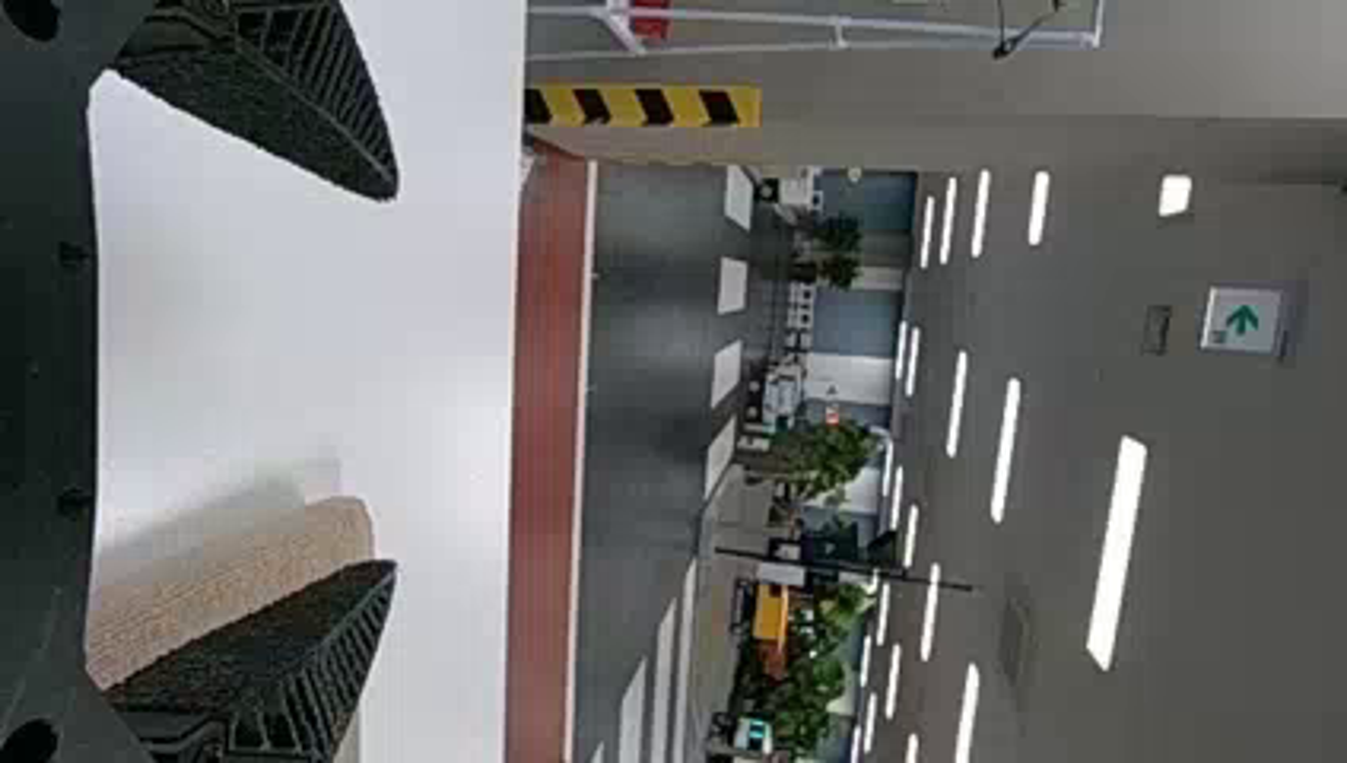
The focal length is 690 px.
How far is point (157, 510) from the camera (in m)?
0.258
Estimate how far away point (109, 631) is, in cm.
23.3
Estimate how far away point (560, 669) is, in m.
3.337
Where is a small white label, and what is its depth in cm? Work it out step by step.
Pixel: (1240, 325)
Edges: (1240, 352), (1244, 292)
Apparent span = √((1244 − 1240)² + (352 − 292)²) = 60 px
Real span ≈ 22.1 cm
Depth = focal length × real span / apparent span = 690 × 22.1 / 60 = 254.2 cm
